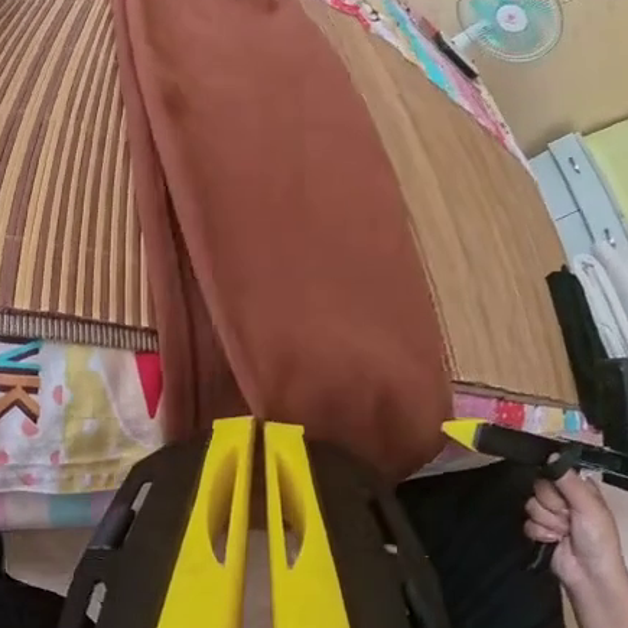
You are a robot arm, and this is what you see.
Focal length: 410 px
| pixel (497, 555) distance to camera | 0.48 meters. |
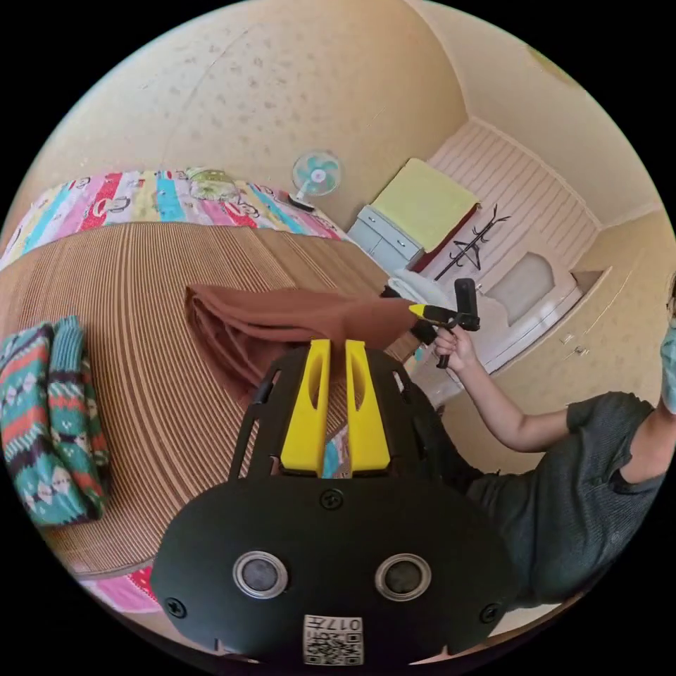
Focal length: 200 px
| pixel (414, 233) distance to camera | 2.12 meters. |
